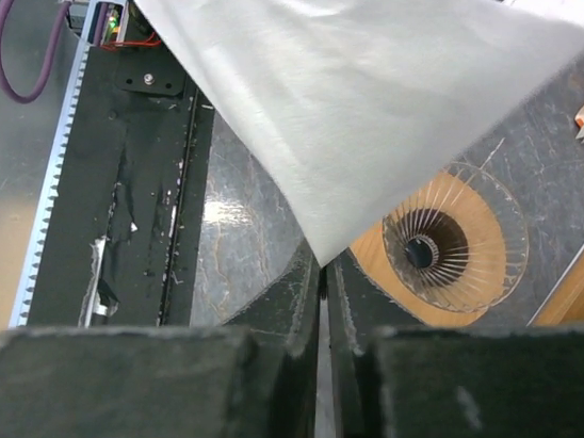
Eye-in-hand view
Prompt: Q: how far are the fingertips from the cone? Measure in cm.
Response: Looks like 7.7 cm.

